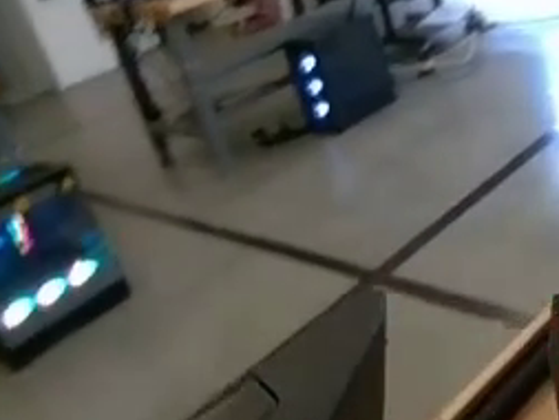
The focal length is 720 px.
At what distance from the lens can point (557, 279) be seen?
1977mm

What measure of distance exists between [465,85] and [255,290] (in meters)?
1.849

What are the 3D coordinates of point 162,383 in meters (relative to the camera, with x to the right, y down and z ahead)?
(-0.333, 0.510, 2.199)

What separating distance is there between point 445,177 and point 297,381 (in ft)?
9.230

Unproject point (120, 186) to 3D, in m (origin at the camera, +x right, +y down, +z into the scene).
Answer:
(-0.804, -0.122, 3.921)

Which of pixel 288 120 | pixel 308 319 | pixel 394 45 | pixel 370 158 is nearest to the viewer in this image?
pixel 308 319

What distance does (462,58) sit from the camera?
4.136 metres

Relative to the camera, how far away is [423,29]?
4342 millimetres

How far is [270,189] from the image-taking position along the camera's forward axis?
3280 mm

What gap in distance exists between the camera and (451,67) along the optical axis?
13.253 feet

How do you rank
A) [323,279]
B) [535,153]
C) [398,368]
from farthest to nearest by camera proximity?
1. [535,153]
2. [323,279]
3. [398,368]

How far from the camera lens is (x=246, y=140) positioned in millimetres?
3975

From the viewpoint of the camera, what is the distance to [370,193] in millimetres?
2900

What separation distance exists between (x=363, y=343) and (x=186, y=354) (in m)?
2.263

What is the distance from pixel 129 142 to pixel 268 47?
1.451 metres

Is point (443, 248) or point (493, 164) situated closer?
point (443, 248)

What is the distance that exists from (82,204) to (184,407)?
0.929 metres

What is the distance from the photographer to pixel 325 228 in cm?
276.0

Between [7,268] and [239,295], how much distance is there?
75.4 centimetres

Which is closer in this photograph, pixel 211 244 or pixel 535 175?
pixel 535 175

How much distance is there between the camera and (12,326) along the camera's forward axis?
2559 millimetres

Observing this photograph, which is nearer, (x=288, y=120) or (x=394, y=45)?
(x=288, y=120)

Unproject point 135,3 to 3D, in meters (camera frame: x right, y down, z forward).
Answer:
(-0.614, -0.910, 3.291)
